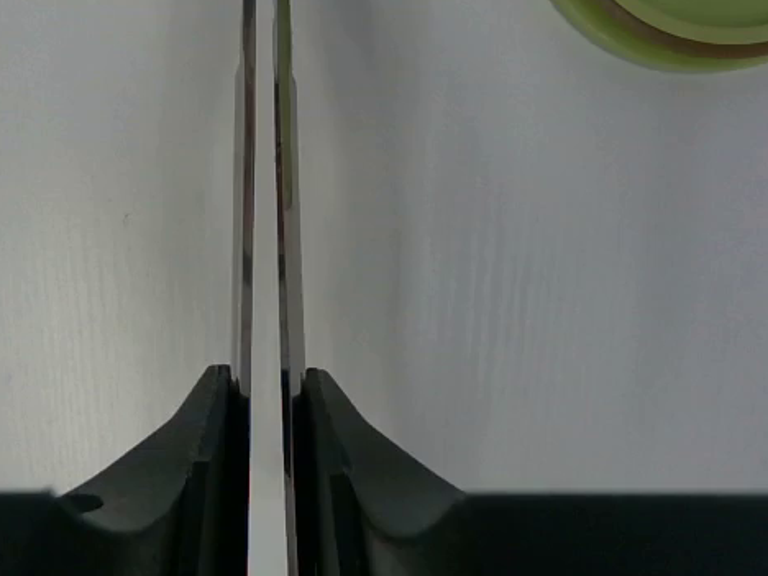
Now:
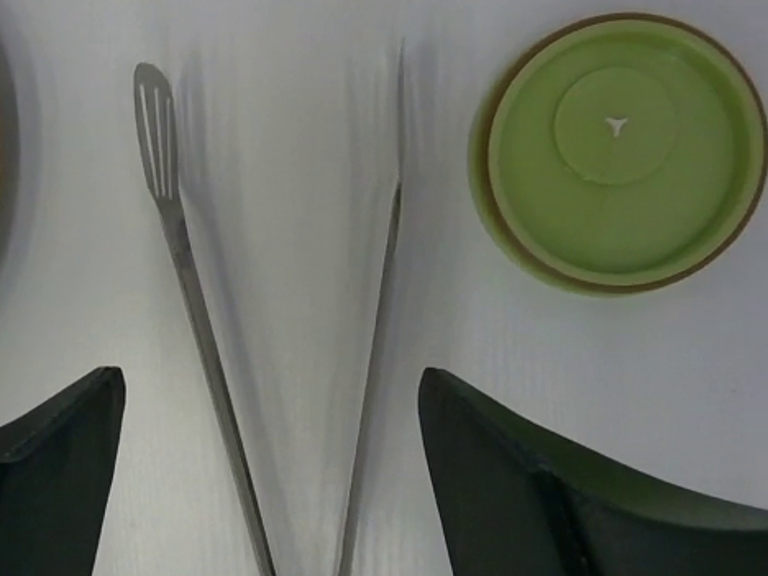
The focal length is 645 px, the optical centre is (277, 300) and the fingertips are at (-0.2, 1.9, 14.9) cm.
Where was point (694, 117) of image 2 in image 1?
out of view
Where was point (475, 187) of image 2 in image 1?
out of view
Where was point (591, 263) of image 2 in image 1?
[684, 7]
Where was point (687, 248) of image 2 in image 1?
out of view
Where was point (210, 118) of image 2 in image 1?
out of view
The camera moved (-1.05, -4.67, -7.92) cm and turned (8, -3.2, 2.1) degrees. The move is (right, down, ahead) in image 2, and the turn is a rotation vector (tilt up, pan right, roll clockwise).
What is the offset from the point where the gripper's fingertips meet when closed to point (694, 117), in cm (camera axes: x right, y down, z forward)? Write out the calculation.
Same point in image 1: out of view, so can't triangulate
Estimated depth: about 25.2 cm
Right of the camera: about 16.6 cm
Down from the camera: about -7.3 cm
From the fingertips = (right, down, depth) - fingertips = (16.6, -7.3, 25.2) - (-0.2, 1.9, 14.9) = (16.8, -9.2, 10.3) cm
Between the fingers? no
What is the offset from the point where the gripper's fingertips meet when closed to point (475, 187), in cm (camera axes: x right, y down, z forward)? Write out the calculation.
Same point in image 1: out of view, so can't triangulate
Estimated depth: about 27.2 cm
Right of the camera = (x - centre x) * depth / focal length = (475 - 277) * 27.2 / 645 = 8.3 cm
Down from the camera = (y - centre y) * depth / focal length = (187 - 300) * 27.2 / 645 = -4.8 cm
From the fingertips = (right, down, depth) - fingertips = (8.3, -4.8, 27.2) - (-0.2, 1.9, 14.9) = (8.5, -6.7, 12.3) cm
Between the fingers? no
